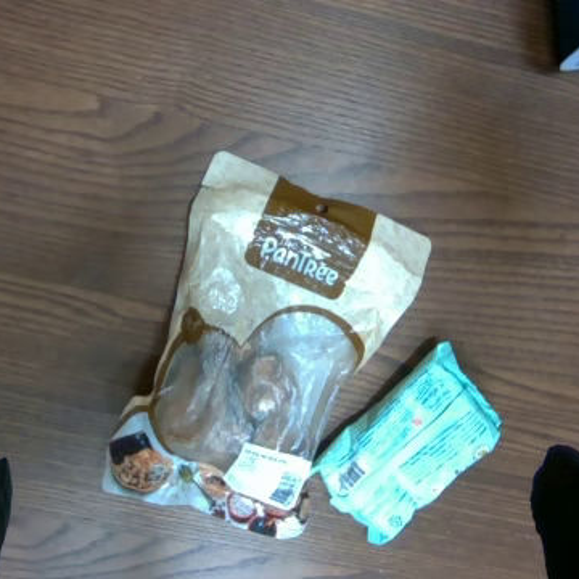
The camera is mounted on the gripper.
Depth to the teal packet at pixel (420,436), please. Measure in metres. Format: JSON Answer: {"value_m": 0.34}
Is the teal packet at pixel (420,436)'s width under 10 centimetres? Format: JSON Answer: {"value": true}
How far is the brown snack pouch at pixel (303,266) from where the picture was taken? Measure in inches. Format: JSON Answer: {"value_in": 13}
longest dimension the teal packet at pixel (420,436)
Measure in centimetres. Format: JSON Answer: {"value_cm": 12}
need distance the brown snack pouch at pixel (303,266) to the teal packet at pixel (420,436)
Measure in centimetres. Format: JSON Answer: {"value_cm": 14}
